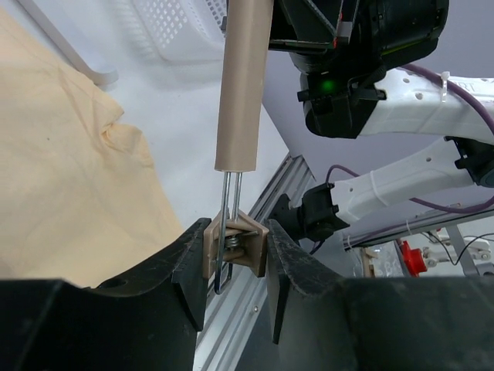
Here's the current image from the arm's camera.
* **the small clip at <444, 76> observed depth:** 31 centimetres
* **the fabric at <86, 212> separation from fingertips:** 24 centimetres
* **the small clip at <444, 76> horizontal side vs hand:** right
